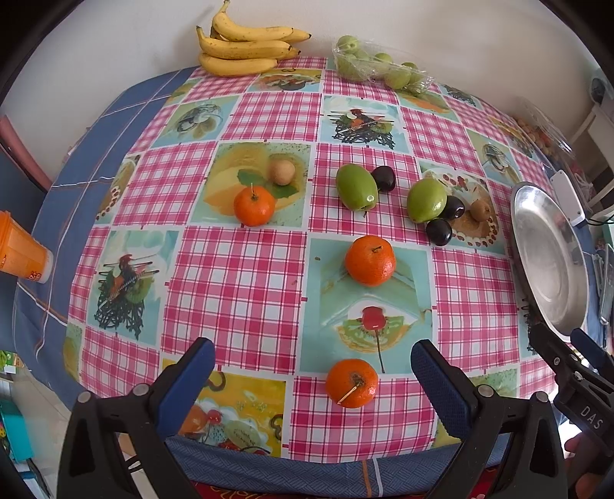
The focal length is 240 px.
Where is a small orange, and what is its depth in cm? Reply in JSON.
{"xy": [352, 383], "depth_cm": 13.9}
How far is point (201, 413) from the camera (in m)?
0.152
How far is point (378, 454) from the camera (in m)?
0.145
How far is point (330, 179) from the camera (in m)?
0.229
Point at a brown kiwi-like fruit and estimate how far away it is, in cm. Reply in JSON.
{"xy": [481, 210], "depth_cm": 20.5}
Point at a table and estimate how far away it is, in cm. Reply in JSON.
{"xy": [246, 276], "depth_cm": 19.3}
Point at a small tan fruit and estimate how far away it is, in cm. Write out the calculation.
Position in the image: (281, 172)
Endpoints: (270, 172), (295, 172)
Size in pixels = 295 − 270 = 25 px
True size ≈ 2.3 cm
Distance = focal length × true size ÷ size in pixels = 240 × 2.3 ÷ 25 = 22.1 cm
